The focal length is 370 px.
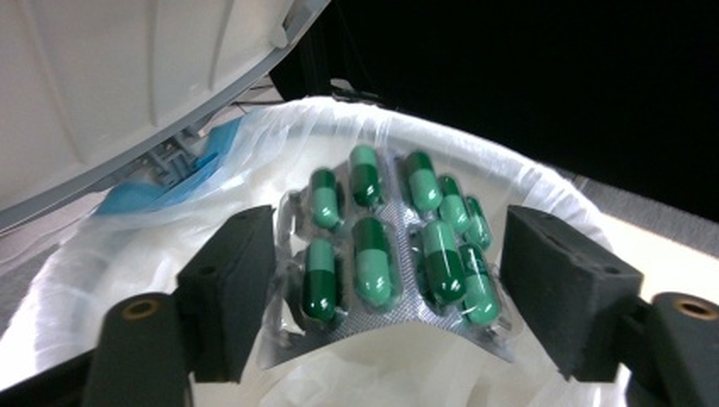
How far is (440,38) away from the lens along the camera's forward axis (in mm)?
604

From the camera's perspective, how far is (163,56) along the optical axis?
0.13 meters

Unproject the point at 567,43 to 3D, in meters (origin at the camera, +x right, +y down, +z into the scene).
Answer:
(0.311, -0.241, 0.547)

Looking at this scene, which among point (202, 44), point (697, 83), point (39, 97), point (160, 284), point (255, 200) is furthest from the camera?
point (697, 83)

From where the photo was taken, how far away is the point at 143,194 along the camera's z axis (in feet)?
0.56

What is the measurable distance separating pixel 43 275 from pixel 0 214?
2.7 centimetres

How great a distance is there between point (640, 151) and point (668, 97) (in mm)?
120

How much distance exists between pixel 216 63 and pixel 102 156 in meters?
0.06

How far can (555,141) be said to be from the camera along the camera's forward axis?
0.69 m

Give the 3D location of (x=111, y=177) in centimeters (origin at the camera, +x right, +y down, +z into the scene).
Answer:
(-11.4, -1.2, 16.7)

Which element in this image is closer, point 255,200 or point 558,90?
point 255,200

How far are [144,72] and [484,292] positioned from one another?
0.14 metres

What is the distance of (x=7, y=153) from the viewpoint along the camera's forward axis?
0.11 metres

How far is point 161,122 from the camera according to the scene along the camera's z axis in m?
0.17

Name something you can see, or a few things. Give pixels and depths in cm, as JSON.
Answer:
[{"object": "white bag", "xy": [543, 182], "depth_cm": 16.1}]

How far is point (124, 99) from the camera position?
0.443 ft

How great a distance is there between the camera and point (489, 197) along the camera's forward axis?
0.19 metres

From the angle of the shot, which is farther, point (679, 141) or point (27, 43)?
point (679, 141)
